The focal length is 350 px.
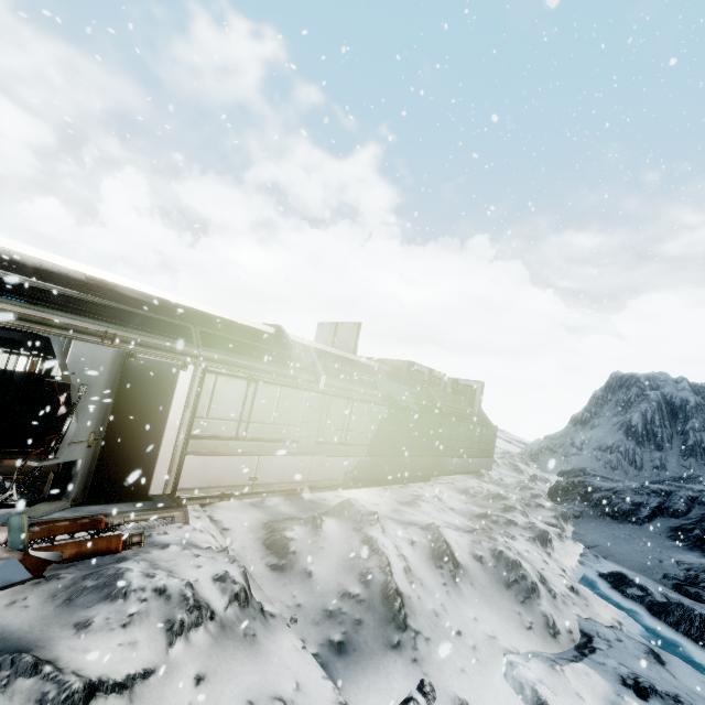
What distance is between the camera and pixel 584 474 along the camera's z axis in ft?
86.6

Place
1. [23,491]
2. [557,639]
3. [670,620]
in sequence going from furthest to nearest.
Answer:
1. [670,620]
2. [557,639]
3. [23,491]

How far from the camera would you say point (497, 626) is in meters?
6.47

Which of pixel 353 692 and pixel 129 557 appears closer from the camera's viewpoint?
pixel 353 692

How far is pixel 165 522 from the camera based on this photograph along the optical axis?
6387mm

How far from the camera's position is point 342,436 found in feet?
35.5

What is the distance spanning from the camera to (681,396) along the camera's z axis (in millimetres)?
29047

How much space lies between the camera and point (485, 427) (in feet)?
63.2

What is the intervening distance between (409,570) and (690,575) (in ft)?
33.8

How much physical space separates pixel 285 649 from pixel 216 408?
15.1ft

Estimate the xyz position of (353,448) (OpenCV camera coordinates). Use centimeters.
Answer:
(2, 307, 1123)

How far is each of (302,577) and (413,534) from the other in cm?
308

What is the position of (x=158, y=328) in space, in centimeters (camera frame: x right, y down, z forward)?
(-661, -80, 1198)

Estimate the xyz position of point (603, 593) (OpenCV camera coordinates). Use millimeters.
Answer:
(7032, 6753, 9891)

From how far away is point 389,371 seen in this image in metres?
17.2

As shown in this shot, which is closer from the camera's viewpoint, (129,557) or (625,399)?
(129,557)

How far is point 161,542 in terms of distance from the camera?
18.3 ft

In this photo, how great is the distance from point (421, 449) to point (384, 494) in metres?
3.28

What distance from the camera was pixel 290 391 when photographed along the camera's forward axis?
924 cm

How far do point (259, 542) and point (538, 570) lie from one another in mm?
6649

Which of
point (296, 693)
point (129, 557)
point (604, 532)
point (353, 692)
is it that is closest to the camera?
point (296, 693)

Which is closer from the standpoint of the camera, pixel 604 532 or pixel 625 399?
pixel 604 532

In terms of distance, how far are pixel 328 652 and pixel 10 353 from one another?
43.2ft
